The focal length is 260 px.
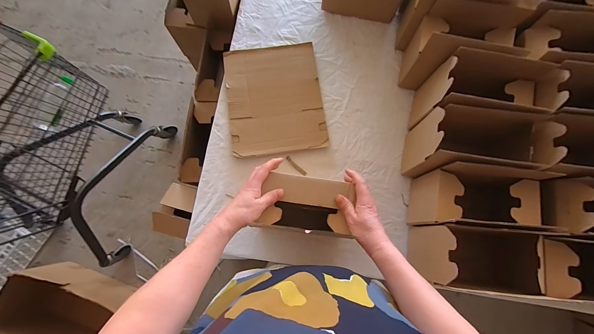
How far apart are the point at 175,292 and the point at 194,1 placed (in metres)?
0.711

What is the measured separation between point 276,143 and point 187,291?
376mm

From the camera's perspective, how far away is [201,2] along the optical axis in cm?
70.1

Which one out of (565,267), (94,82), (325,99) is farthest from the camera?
(94,82)

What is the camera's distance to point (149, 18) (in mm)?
1543

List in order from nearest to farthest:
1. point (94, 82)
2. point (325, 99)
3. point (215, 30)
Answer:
point (325, 99)
point (215, 30)
point (94, 82)

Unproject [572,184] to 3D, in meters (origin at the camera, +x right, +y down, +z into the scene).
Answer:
(0.510, 0.032, 0.486)

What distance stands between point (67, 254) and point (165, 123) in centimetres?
86.7

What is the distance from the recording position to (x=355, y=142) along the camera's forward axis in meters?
0.665

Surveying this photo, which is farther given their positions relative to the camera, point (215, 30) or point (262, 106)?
point (215, 30)

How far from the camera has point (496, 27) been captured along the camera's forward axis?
564 millimetres

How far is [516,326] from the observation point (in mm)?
1193

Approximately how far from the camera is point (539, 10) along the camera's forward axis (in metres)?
0.544

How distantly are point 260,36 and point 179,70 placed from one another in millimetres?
957

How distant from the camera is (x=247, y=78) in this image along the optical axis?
2.244 feet

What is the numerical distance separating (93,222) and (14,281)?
1.185 feet

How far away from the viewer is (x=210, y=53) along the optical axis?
2.703 ft

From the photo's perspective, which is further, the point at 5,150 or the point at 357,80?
the point at 5,150

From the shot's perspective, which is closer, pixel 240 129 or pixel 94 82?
pixel 240 129

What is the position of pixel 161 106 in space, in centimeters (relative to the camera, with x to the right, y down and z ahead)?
(-77.0, -34.4, 150.0)

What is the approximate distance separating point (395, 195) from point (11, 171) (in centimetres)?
138.8

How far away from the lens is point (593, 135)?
588mm

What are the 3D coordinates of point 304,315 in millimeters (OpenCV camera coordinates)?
(8, 160, 283)
